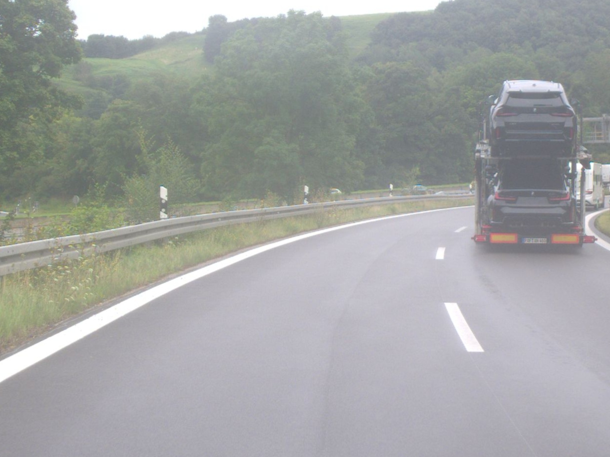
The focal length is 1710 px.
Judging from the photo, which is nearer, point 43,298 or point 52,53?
point 43,298

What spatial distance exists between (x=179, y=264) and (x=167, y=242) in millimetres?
3861

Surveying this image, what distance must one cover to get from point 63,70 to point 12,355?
2357 cm

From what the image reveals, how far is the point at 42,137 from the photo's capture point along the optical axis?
36427mm

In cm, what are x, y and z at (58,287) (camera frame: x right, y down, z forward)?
(-256, 61, 1781)

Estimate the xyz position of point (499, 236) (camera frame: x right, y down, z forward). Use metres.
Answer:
(4.01, 0.17, 35.38)

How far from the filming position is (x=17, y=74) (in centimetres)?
3586

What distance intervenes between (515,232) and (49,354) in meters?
21.9

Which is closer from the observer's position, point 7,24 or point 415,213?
point 7,24

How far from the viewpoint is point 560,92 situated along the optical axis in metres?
35.1

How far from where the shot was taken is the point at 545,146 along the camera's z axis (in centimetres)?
3540

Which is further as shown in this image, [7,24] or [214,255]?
[7,24]

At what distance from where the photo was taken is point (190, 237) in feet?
110

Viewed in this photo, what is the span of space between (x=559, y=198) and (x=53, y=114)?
426 inches

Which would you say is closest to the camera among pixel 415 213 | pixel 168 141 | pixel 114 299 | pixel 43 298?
pixel 43 298

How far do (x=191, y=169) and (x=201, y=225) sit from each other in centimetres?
110

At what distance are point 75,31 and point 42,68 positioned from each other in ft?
4.06

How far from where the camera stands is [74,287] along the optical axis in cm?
1926

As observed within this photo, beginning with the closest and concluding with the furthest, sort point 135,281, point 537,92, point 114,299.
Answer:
point 114,299 < point 135,281 < point 537,92

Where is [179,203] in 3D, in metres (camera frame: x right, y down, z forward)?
(-2.24, -0.44, 30.48)

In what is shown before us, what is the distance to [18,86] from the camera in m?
36.0

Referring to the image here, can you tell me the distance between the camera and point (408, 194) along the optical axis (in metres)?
77.7

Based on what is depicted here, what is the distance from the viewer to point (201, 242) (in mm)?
33002
